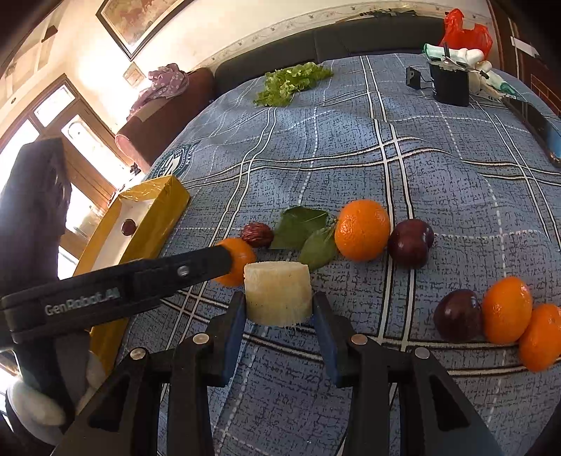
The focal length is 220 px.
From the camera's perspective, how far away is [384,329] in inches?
3.97

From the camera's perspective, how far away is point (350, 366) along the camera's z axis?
2.54 inches

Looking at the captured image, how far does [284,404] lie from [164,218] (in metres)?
0.227

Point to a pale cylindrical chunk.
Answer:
(277, 293)

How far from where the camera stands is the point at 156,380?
0.058m

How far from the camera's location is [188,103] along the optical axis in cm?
123.8

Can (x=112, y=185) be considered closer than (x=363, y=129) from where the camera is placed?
No

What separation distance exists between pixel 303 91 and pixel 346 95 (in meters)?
0.117

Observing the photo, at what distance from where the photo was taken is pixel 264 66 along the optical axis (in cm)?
109.3

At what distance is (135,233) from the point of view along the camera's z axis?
20.0 cm

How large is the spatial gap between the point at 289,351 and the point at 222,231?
129 mm

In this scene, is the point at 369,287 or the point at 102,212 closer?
the point at 369,287

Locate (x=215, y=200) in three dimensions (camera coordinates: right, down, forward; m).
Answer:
(-0.069, -0.046, 0.233)

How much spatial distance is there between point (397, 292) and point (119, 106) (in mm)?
3328

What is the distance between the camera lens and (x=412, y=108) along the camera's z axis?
173mm

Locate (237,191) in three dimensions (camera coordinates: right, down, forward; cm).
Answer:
(-4.3, -5.5, 22.6)

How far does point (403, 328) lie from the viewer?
0.315 feet

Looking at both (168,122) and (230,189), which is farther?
(168,122)
